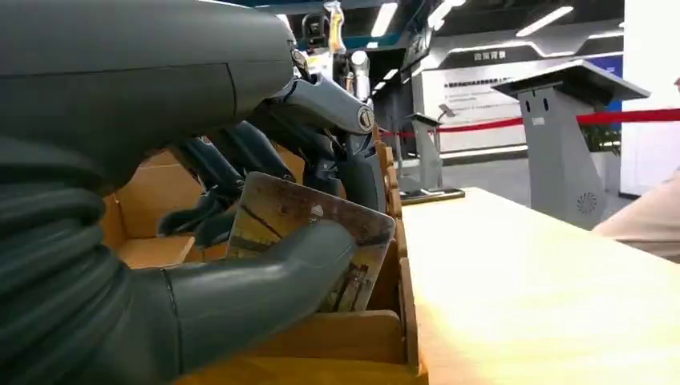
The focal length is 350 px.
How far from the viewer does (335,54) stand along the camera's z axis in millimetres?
2119
